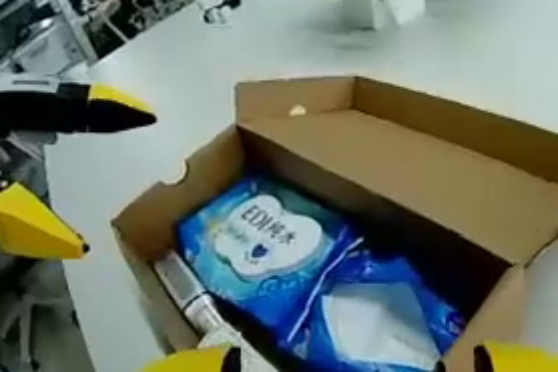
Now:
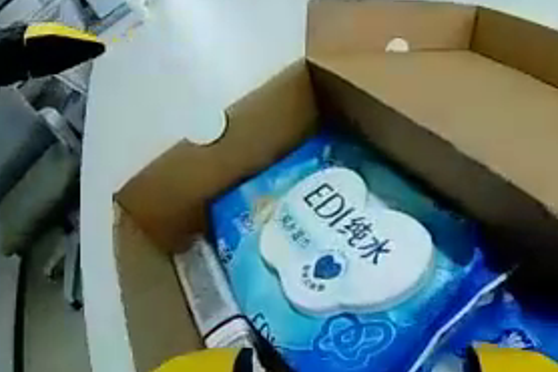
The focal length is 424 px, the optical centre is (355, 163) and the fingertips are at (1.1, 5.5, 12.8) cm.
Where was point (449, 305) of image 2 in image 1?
[331, 260]
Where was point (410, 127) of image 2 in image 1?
[308, 165]
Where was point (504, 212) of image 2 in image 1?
[365, 206]
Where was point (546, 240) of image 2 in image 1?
[390, 218]
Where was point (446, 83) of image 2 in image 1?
[333, 134]
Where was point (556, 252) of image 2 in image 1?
[395, 223]
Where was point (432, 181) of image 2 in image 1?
[320, 195]
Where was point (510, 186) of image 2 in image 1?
[371, 192]
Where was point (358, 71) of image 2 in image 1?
[272, 130]
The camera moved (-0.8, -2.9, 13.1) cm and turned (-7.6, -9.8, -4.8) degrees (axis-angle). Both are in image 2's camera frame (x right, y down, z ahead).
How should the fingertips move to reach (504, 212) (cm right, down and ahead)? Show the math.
In image 1: (365, 206)
Lens distortion: too large to triangulate
Depth by eye ≈ 15.3 cm
Right of the camera ≈ 5.6 cm
Down from the camera ≈ 1.8 cm
From the fingertips = (right, down, depth) - fingertips = (5.6, 1.8, 15.3) - (1.1, 5.5, 12.8) = (4.5, -3.7, 2.5) cm
Between the fingers? no
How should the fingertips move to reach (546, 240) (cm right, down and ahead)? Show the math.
In image 1: (390, 218)
Lens distortion: too large to triangulate
Depth by eye ≈ 13.6 cm
Right of the camera ≈ 6.7 cm
Down from the camera ≈ 2.7 cm
From the fingertips = (right, down, depth) - fingertips = (6.7, 2.7, 13.6) - (1.1, 5.5, 12.8) = (5.6, -2.8, 0.8) cm
Between the fingers? no
